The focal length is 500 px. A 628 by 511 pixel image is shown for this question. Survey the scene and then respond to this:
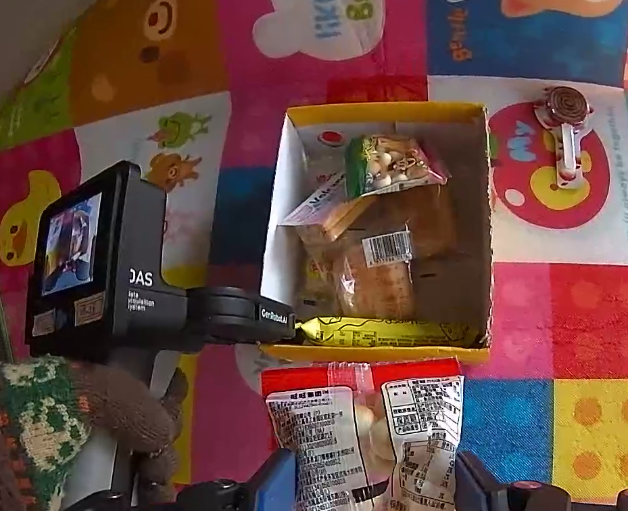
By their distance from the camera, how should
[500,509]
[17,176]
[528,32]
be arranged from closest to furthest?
[500,509] < [528,32] < [17,176]

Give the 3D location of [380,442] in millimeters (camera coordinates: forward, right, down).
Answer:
(125, 17, 49)

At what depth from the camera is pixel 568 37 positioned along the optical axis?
41.1cm

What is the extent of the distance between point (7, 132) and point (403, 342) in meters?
0.573

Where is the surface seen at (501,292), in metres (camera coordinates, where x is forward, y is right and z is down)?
(0.390, 0.150, 0.028)

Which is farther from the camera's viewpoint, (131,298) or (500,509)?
(131,298)

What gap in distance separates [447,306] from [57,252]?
0.883 feet

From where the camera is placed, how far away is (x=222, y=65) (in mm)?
489

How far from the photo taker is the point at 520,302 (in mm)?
383

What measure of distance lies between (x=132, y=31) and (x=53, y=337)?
0.387 metres

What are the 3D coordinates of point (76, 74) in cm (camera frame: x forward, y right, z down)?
(52.0, -27.8, -21.9)

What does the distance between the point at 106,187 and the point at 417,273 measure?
235mm

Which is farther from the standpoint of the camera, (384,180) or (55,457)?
(384,180)

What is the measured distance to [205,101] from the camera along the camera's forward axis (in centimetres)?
51.3

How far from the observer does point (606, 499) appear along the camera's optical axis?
0.313m

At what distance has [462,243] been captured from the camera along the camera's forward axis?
36.8 cm

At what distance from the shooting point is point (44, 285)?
24.7 centimetres

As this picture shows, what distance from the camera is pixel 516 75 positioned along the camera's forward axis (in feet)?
1.465

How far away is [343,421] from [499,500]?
4.9 cm

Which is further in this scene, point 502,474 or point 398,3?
point 398,3

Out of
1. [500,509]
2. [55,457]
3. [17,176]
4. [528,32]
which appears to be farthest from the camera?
[17,176]

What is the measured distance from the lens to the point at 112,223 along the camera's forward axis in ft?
0.720
